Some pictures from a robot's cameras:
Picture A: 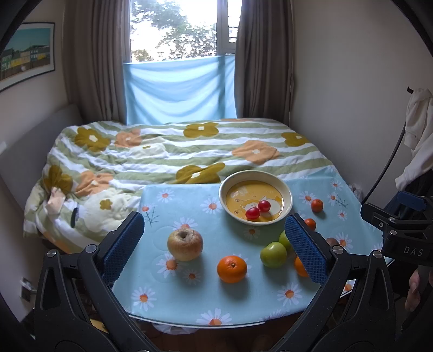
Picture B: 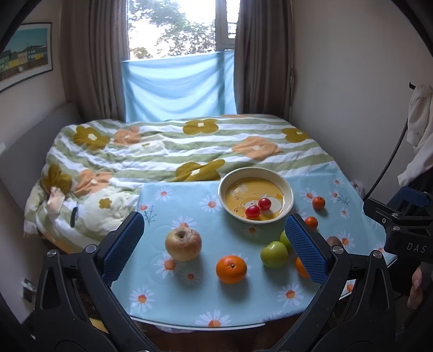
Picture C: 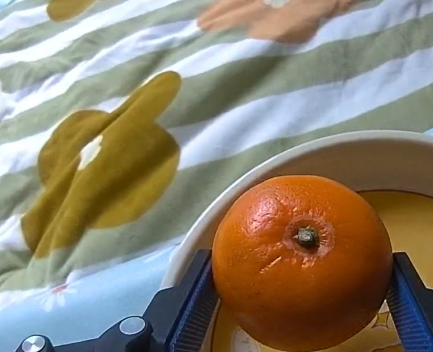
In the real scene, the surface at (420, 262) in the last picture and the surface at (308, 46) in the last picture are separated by 433 mm, point to point.
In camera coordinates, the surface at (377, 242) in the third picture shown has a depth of 90 mm.
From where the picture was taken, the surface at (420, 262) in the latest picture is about 147 mm away.
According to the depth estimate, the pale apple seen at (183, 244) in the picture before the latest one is 274 mm from the camera.
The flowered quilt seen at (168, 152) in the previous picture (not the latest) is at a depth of 989 mm.
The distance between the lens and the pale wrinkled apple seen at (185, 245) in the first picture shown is 281 mm.
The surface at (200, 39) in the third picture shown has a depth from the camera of 558 mm.
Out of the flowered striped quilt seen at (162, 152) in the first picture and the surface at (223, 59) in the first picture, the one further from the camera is the surface at (223, 59) in the first picture.
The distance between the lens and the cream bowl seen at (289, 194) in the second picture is 411 mm.
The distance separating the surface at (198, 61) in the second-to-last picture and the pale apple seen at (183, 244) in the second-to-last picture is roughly 1558 mm.
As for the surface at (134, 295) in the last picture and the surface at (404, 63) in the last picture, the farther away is the surface at (404, 63) in the last picture.
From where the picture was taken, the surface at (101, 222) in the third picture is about 411 mm away.
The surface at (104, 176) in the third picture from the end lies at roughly 832 mm from the camera.
